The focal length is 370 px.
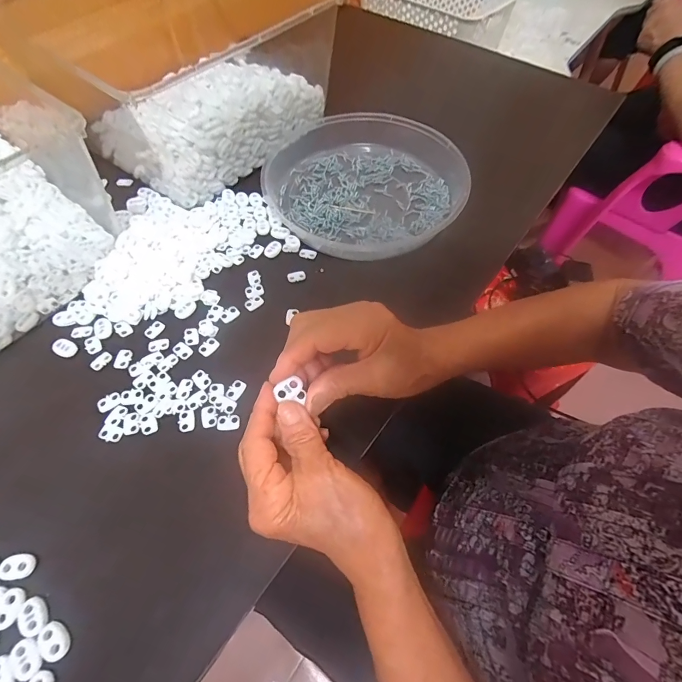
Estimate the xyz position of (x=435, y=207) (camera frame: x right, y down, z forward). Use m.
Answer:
(0.112, -0.157, 0.435)

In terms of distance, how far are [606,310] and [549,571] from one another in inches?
8.22

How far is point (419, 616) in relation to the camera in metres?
0.216

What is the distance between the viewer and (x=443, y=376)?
26.8 centimetres

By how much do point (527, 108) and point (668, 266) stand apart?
65.7 centimetres

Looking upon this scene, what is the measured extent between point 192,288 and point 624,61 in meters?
2.022

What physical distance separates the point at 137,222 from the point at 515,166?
75.5cm

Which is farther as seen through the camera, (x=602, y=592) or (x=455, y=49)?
(x=455, y=49)

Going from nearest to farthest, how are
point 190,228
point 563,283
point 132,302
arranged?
point 132,302 < point 190,228 < point 563,283

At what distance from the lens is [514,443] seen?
0.391m

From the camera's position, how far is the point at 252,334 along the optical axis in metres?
0.359

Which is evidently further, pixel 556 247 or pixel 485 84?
pixel 556 247

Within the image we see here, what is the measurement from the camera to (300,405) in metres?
0.251

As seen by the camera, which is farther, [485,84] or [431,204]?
[485,84]

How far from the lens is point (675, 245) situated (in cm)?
93.2

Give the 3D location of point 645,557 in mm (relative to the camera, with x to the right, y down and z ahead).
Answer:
(167, 119, 203)

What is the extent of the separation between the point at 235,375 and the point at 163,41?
589 millimetres

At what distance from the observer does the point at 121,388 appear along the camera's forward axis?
327 millimetres

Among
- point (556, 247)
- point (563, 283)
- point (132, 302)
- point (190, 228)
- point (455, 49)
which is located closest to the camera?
point (132, 302)

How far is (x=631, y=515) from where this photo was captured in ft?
0.723

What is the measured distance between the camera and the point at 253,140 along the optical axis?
1.464ft

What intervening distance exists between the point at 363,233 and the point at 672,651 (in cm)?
39.0

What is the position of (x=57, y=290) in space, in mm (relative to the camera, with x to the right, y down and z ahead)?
(-289, -51, 376)
